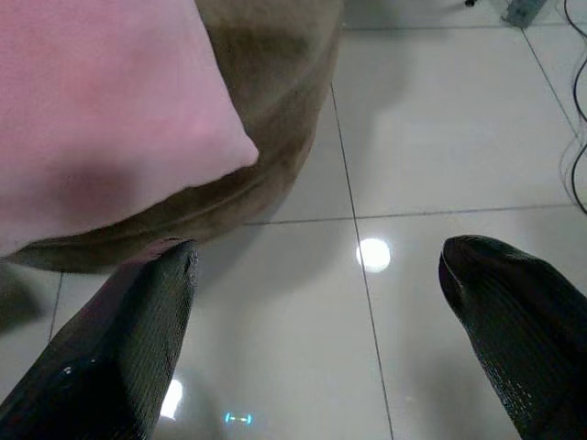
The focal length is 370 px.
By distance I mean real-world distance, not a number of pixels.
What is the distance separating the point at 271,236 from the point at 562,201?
650 mm

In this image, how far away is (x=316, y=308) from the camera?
0.709m

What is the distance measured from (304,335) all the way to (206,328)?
18.2 cm

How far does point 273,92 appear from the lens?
43.6 cm

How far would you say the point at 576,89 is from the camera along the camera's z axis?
928 mm

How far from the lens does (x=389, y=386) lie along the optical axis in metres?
0.652

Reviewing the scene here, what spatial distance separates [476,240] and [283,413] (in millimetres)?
635

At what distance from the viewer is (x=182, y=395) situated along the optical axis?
2.083ft

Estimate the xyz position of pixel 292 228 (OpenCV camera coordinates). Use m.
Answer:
(0.000, 0.024, 0.782)

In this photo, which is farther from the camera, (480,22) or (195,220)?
(480,22)

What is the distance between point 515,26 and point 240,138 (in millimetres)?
1058

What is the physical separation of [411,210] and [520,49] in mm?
589

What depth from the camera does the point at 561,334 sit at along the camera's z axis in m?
0.061

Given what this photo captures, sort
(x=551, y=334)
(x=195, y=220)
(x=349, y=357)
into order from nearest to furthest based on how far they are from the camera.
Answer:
(x=551, y=334)
(x=195, y=220)
(x=349, y=357)

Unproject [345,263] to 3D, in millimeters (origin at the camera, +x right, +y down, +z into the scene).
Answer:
(107, 93, 749)

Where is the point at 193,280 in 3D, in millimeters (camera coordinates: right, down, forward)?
(-27, 17, 103)

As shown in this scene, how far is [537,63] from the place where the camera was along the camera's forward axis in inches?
37.85

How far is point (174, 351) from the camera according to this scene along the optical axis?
0.087m

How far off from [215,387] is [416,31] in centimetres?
99.9

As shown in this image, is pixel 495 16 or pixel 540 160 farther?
pixel 495 16

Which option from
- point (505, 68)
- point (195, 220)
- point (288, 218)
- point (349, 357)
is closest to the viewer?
point (195, 220)

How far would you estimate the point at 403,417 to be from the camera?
0.633 meters

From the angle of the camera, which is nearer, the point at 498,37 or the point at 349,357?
the point at 349,357
